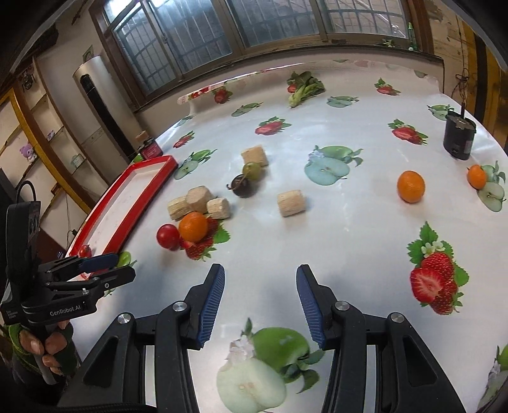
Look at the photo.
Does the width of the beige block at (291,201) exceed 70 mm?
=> nope
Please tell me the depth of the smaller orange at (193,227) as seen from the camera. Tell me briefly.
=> Depth: 212 mm.
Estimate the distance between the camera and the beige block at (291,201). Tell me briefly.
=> Close to 198 mm.
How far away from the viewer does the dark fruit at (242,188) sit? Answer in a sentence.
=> I'd estimate 237 mm.
